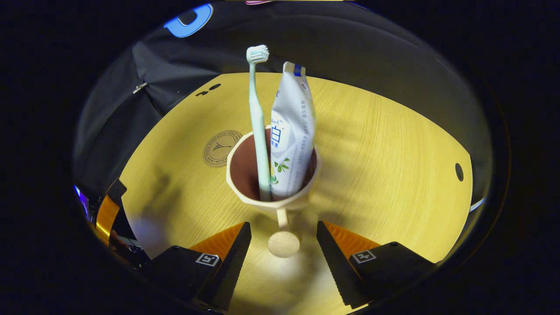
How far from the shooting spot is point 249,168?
14.1 centimetres

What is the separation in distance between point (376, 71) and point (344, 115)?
173mm

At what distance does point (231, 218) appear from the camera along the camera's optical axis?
0.585ft

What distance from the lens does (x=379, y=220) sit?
13.9 centimetres

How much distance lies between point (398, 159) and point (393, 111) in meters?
0.156

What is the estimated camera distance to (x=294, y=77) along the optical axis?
0.075 meters

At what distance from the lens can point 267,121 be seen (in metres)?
0.269

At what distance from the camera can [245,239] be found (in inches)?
4.29

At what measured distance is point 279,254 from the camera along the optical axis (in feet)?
0.221

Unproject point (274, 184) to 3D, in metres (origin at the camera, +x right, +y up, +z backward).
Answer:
(-0.006, -0.025, -0.130)

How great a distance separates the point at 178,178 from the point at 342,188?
30.6 cm

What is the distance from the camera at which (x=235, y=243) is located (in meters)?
0.093

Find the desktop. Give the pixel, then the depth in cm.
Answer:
[384,175], 17.1 cm

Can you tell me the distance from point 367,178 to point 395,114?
0.212 meters

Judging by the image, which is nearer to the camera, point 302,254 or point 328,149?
point 302,254

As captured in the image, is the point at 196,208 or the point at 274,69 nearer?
the point at 196,208

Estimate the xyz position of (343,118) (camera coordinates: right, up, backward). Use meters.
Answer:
(0.121, 0.093, -0.241)

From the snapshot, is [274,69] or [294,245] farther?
[274,69]
